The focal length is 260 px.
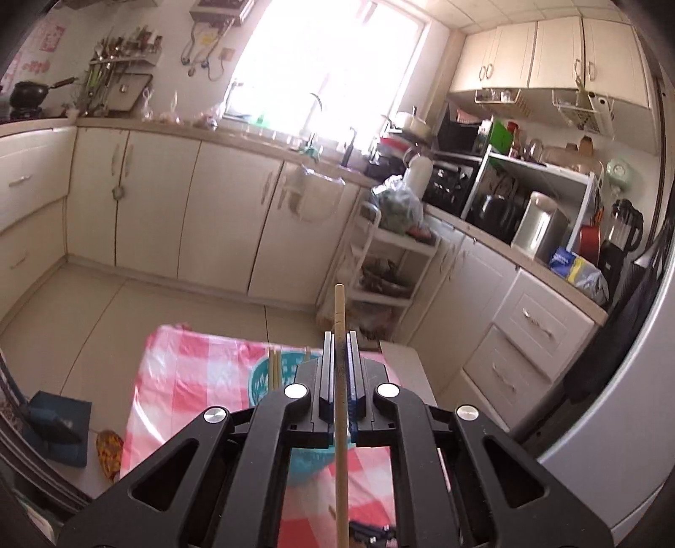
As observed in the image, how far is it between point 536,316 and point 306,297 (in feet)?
3.501

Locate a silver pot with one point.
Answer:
[540,230]

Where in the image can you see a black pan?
(25, 91)

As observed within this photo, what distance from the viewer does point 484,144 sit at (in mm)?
1156

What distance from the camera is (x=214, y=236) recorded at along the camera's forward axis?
107.6 cm

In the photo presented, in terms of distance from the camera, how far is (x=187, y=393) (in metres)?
0.319

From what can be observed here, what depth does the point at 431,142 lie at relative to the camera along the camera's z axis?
54.75 inches

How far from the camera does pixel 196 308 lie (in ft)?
3.649

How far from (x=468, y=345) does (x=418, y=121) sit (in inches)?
50.22

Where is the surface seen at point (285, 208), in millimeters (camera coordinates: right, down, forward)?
(-220, -284, 1105)

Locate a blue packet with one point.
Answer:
(563, 258)

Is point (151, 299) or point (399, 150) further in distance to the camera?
point (399, 150)

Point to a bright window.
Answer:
(325,59)

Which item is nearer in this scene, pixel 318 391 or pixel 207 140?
pixel 318 391

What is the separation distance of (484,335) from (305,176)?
906 mm

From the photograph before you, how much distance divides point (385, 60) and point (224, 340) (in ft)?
6.515

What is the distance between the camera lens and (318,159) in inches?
41.20

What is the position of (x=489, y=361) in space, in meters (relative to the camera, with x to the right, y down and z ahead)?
(0.550, 0.315, 0.773)

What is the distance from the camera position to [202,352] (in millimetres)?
406

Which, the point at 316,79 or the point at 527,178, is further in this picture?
the point at 316,79

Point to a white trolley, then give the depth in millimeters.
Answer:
(388, 261), 1222 millimeters

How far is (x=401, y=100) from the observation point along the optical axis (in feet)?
4.860
